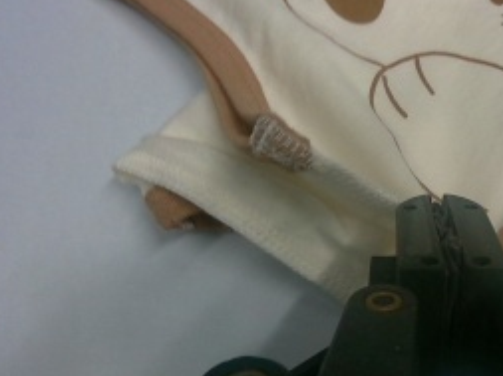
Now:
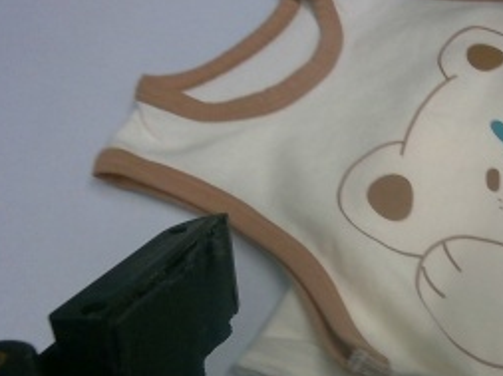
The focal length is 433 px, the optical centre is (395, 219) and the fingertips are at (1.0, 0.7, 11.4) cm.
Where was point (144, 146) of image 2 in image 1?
out of view
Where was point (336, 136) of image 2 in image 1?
out of view
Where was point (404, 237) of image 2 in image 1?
[364, 42]
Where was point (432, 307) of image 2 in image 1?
[387, 122]
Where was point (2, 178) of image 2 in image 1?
out of view
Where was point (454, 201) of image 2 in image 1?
[440, 11]
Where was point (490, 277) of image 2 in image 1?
[473, 105]
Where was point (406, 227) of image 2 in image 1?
[369, 32]
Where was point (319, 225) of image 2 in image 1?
[249, 9]
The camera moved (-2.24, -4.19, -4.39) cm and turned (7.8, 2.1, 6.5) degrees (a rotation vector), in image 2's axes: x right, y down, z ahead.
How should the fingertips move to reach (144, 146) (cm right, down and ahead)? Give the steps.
In image 1: out of view, so can't triangulate
Depth by eye ≈ 19.3 cm
Right of the camera = (x − centre x) × depth / focal length = (144 − 395) × 19.3 / 433 = -11.2 cm
Down from the camera = (y − centre y) × depth / focal length = (146 − 219) × 19.3 / 433 = -3.3 cm
From the fingertips = (right, down, depth) − fingertips = (-11.2, -3.3, 19.3) − (1.0, 0.7, 11.4) = (-12.2, -4.0, 7.9) cm
Would the fingertips close on that exact spot? no
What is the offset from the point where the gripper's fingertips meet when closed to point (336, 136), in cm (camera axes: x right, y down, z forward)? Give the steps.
In image 1: out of view, so can't triangulate
Depth by eye ≈ 21.1 cm
Right of the camera = (x − centre x) × depth / focal length = (336 − 395) × 21.1 / 433 = -2.9 cm
Down from the camera = (y − centre y) × depth / focal length = (136 − 219) × 21.1 / 433 = -4.0 cm
From the fingertips = (right, down, depth) − fingertips = (-2.9, -4.0, 21.1) − (1.0, 0.7, 11.4) = (-3.9, -4.7, 9.7) cm
Would the fingertips close on that exact spot? no
